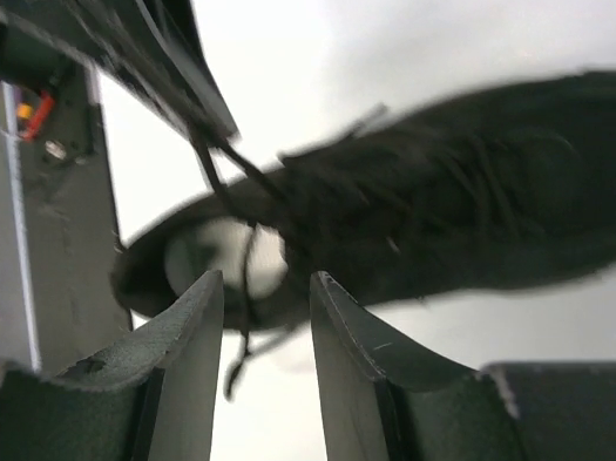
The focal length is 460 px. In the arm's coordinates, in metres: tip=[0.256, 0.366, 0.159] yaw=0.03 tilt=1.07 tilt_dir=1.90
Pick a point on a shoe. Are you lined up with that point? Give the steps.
Shoe: at (494, 189)
Spot straight below the gripper: (305, 279)
Offset right in the picture ≈ 0.067 m
Offset up in the picture ≈ 0.034 m
Picture right, in the arm's axes = (cos(yaw), sin(yaw)) = (cos(0.03), sin(0.03)) = (1.000, 0.030)
Picture up, in the arm's axes = (-sin(yaw), cos(yaw)) = (-0.030, 1.000)
Move = offset right × picture right + offset up × picture up = 0.067 × (1.000, 0.030) + 0.034 × (-0.030, 1.000) = (0.066, 0.036) m
New position = tip + move = (0.256, 0.366) + (0.066, 0.036) = (0.322, 0.402) m
Distance to move = √(0.066² + 0.036²) = 0.075 m
Lined up (within 0.02 m)? 0.075 ≥ 0.02, so no
